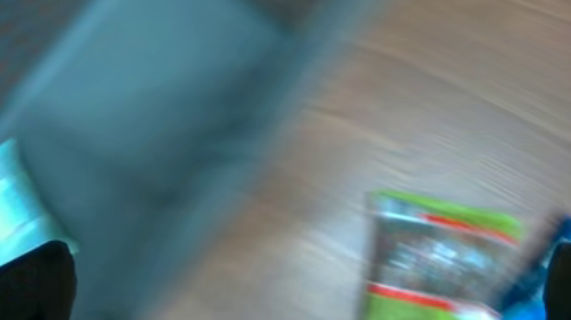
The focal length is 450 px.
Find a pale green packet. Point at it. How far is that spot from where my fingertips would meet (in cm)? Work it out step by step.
Where the fingertips would meet: at (298, 268), depth ≈ 9.5 cm
Pale green packet: at (445, 244), depth ≈ 45.3 cm
Ahead = object depth − fingertip depth = 45.3 − 9.5 = 35.8 cm
Right of the fingertips ≈ 14.7 cm
Down from the fingertips ≈ 10.3 cm
Straight-line distance = √(ahead² + right² + down²) = √(35.8² + 14.7² + 10.3²) = 40.0 cm
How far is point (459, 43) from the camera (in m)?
0.504
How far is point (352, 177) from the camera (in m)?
0.471
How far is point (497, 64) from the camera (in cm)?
49.9
